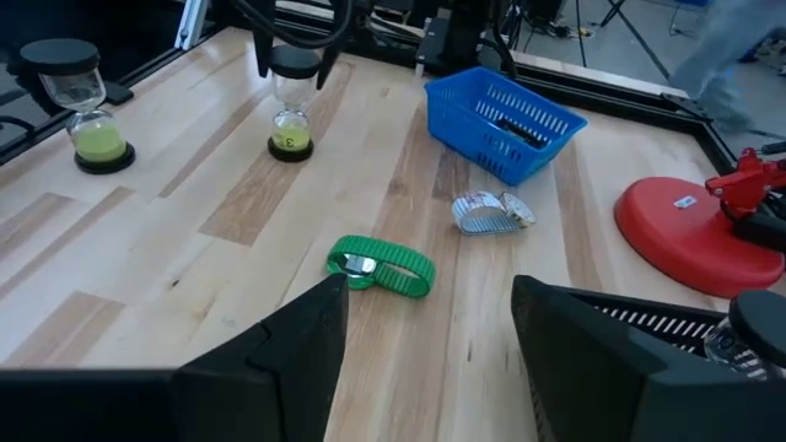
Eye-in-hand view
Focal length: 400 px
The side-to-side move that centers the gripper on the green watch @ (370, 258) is 1.1 inches to the left.
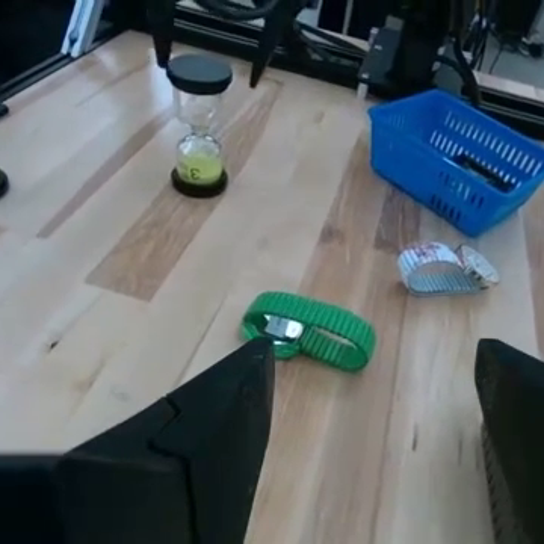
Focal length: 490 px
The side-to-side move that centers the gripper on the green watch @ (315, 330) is 0.8 inches to the left.
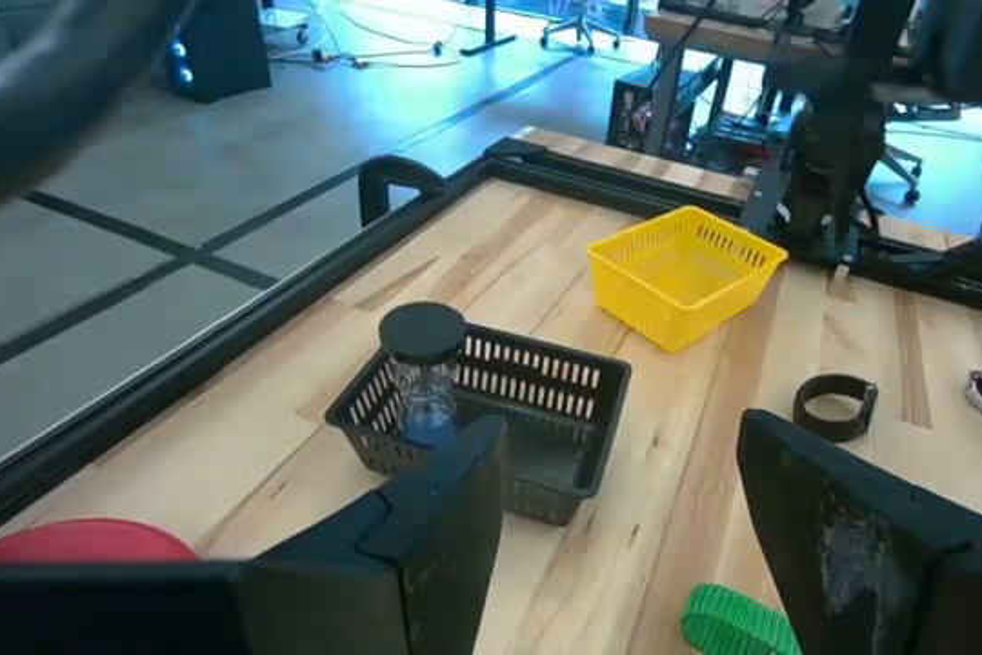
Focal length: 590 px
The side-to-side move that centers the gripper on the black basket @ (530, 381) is 1.7 inches to the left.
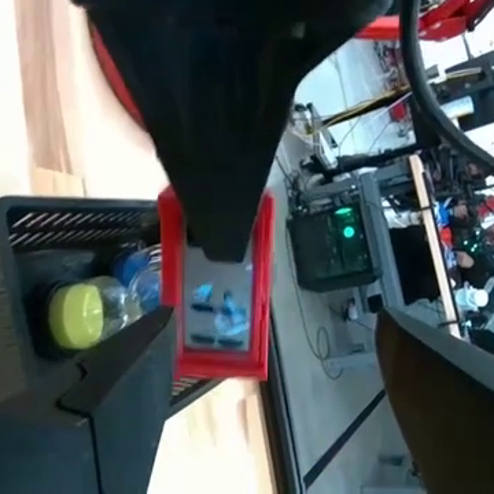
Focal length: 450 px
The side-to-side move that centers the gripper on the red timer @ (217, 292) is 0.6 inches to the left.
